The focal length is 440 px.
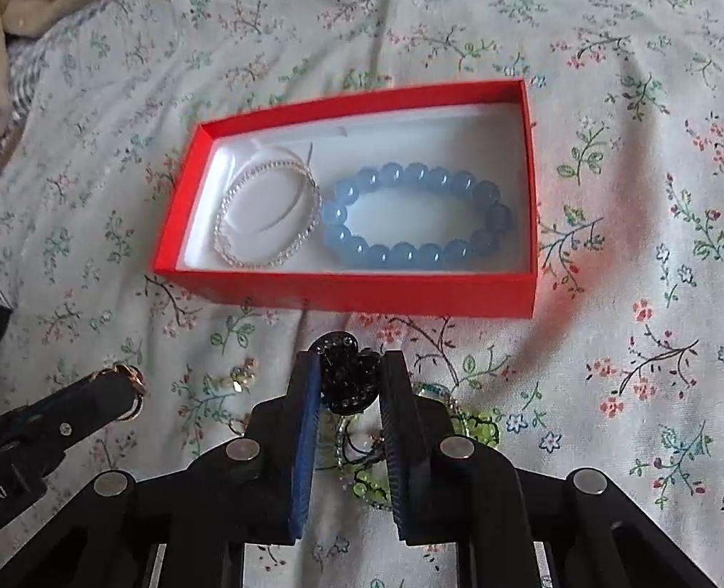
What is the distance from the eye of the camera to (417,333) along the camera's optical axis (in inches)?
8.14

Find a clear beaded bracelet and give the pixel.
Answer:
(265, 215)

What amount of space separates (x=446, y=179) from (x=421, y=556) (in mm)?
167

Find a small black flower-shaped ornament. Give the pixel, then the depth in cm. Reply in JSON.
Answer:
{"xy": [343, 375], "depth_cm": 12.8}

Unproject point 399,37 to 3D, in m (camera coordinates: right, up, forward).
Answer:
(0.029, 0.186, 0.279)

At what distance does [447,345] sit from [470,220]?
59 mm

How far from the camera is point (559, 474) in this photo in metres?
0.165

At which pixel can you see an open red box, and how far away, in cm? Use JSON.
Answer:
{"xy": [351, 289], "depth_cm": 18.2}

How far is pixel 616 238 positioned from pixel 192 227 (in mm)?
222

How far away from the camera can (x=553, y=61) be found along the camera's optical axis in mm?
229

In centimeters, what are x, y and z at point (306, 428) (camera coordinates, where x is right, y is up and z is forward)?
(-1.2, -2.9, 8.9)

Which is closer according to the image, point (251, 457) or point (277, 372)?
point (251, 457)

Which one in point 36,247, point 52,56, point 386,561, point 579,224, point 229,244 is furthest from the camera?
point 52,56

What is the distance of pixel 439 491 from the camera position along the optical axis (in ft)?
0.240

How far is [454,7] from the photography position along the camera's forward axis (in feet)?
0.939

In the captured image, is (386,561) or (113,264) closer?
(386,561)

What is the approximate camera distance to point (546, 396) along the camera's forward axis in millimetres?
177

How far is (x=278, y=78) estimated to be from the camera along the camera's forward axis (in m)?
0.308

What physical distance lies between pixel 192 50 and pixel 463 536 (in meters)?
0.480

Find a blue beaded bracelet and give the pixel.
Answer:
(414, 218)

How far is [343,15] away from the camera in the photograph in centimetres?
33.2
